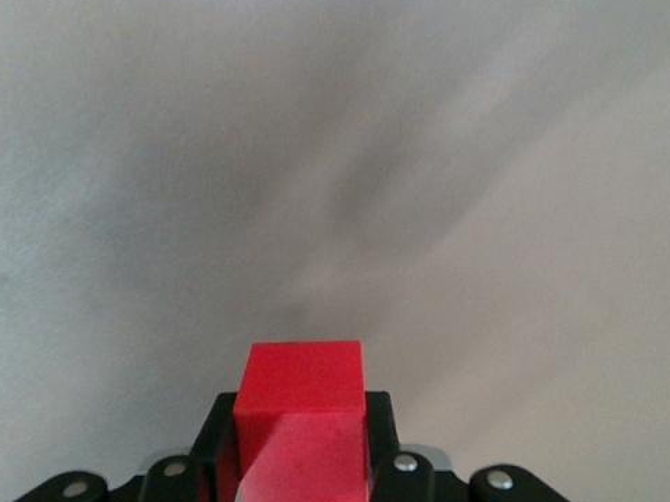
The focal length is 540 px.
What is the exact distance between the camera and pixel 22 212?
0.20m

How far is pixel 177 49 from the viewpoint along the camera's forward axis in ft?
0.58

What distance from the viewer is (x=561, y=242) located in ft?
0.76

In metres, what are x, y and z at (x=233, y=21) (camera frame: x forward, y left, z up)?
(0.174, 0.034, 0.076)

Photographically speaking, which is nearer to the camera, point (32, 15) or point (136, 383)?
point (32, 15)

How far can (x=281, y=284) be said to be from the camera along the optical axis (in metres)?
0.23

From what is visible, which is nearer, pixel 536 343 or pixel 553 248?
pixel 553 248

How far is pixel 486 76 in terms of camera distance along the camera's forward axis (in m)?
0.19

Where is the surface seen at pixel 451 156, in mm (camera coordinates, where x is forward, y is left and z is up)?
(207, -46, 37)

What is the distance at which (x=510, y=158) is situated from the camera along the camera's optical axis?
0.689 feet

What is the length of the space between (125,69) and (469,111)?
12.4 centimetres

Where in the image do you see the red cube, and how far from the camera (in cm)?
(302, 423), 14.3 cm

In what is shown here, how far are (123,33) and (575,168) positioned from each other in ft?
0.58

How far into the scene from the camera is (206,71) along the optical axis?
0.18m

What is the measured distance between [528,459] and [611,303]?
10.5 cm

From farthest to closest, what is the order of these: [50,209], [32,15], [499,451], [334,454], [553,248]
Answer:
[499,451], [553,248], [50,209], [32,15], [334,454]

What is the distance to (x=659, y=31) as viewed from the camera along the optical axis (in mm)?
192

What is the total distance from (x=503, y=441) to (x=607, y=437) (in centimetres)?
6.2
